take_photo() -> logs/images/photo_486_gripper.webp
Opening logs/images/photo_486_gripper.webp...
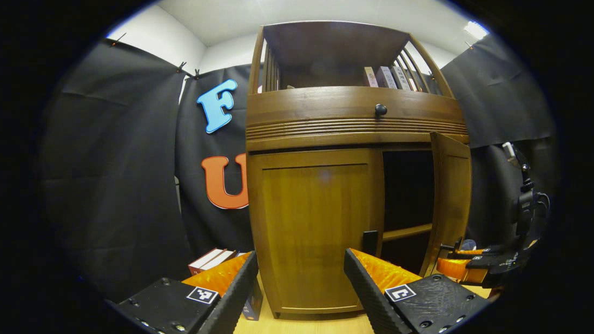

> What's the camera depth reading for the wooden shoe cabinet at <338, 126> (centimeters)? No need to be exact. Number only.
32
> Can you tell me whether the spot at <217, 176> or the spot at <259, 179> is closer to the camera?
spot at <259, 179>
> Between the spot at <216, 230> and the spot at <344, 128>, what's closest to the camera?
spot at <344, 128>
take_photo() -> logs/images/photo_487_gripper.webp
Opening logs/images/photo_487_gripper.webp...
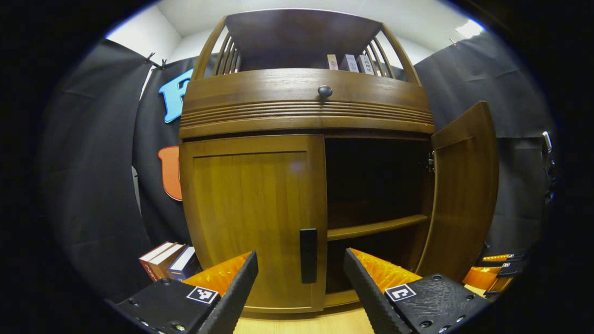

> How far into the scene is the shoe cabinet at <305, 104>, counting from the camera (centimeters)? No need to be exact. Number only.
29
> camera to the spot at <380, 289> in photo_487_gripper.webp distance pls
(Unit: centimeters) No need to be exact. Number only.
7
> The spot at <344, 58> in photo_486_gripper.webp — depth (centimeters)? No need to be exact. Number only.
60
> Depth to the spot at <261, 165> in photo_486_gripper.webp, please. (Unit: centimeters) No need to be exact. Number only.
32
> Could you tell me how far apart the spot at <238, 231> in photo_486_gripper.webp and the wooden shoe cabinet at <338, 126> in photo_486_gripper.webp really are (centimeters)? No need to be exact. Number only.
73
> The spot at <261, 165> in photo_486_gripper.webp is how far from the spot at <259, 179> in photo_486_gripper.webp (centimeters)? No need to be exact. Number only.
3
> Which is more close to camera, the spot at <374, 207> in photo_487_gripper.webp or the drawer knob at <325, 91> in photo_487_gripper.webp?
drawer knob at <325, 91> in photo_487_gripper.webp
